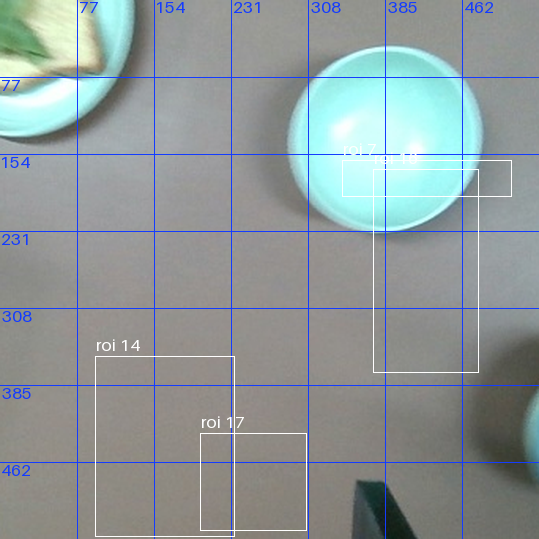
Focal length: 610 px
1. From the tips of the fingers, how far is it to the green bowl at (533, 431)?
40.5 cm.
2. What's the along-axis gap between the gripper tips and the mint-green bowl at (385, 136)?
34.6 cm.
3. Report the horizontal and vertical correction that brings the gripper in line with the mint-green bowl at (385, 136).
15.0 cm to the right and 15.1 cm up.
